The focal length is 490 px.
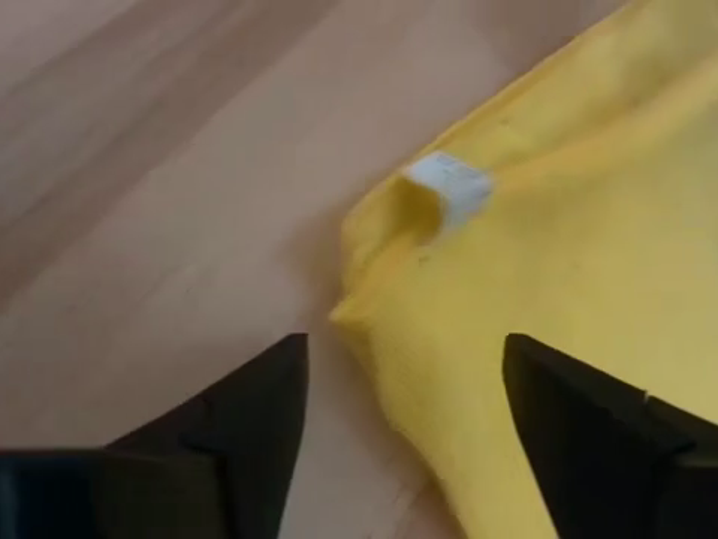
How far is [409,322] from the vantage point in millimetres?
128

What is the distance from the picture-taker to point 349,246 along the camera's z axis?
0.398ft

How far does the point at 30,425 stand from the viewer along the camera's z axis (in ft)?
0.283

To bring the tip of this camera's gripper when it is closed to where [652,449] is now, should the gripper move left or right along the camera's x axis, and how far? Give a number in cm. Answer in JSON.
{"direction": "right", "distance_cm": 2.4}

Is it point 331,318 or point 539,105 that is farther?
point 539,105

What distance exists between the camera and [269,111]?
0.113m

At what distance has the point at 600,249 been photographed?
0.178 meters

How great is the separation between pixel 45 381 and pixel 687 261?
240 millimetres

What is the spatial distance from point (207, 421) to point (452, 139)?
109mm

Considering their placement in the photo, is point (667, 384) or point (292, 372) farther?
point (667, 384)

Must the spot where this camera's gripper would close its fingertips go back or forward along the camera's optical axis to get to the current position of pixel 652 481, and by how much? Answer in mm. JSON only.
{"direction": "back", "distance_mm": 50}

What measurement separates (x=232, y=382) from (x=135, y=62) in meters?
0.068

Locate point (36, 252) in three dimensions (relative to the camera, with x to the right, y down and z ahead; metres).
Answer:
(-0.058, -0.003, 0.088)

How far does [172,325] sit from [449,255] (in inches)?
2.98

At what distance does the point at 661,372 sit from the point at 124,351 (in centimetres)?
20.1

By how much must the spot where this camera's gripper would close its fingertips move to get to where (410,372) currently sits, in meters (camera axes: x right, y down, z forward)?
(0.001, 0.007, 0.019)

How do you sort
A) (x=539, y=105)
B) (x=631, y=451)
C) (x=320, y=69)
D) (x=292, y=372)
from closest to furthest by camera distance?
(x=631, y=451) < (x=292, y=372) < (x=320, y=69) < (x=539, y=105)

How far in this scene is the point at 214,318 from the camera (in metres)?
0.104

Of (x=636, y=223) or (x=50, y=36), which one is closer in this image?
(x=50, y=36)

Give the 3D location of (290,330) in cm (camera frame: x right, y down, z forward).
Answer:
(-1.6, 1.4, 11.3)

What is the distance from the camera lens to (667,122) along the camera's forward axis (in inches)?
8.10

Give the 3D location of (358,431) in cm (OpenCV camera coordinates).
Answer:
(0.0, 4.0, 12.0)

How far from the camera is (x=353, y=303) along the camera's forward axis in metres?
0.120

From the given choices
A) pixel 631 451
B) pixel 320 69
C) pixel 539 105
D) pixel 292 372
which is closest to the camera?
pixel 631 451

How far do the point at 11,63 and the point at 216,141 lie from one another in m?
0.037

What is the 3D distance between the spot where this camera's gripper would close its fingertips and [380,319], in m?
0.017

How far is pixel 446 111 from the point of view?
14.2 cm
